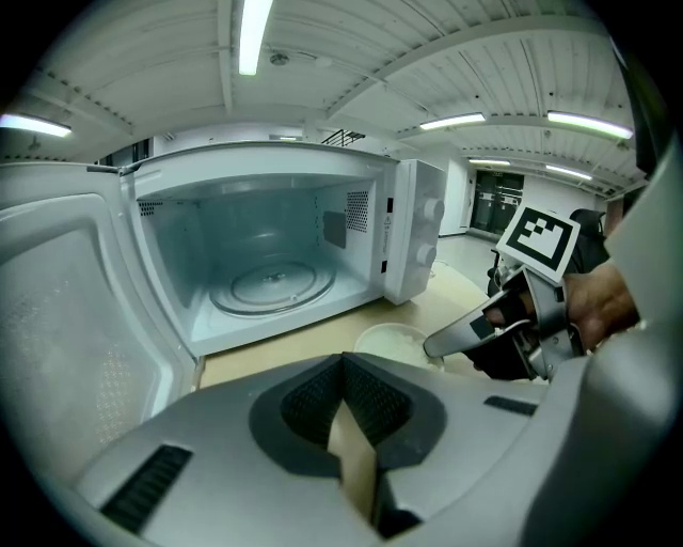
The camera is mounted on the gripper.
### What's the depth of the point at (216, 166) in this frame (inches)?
4.5

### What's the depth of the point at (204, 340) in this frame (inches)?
6.6

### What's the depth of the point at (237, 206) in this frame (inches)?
13.2

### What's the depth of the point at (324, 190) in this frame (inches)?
13.7

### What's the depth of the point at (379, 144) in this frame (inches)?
176.3

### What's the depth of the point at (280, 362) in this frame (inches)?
7.8

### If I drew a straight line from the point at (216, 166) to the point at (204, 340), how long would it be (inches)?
8.1

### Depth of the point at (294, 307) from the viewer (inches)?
9.2

